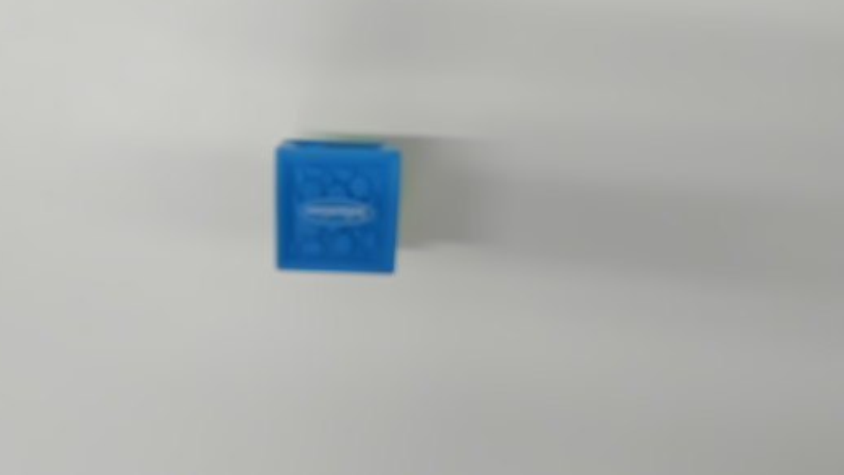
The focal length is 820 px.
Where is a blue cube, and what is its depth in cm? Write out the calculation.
Position in the image: (337, 187)
Edges: (338, 141), (338, 269)
Size in pixels = 269 - 141 = 128 px
Real size ≈ 5.5 cm
Distance from the camera = focal length × real size / size in pixels = 820 × 5.5 / 128 = 35.2 cm
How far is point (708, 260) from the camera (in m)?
0.47
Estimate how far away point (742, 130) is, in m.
0.45
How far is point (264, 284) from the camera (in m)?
0.47
